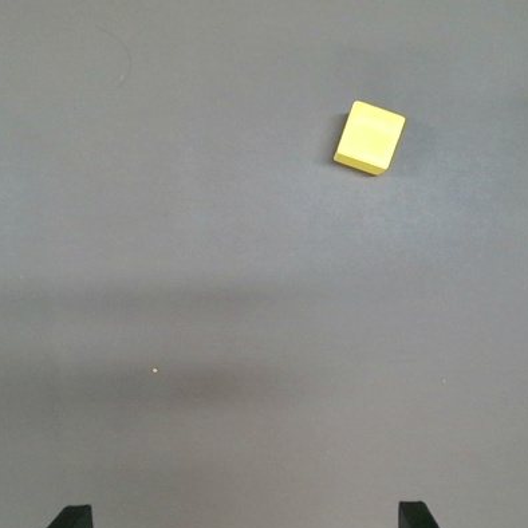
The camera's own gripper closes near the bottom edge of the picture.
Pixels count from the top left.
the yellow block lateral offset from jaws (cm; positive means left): -10
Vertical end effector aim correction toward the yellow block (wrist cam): up
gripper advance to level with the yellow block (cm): 34
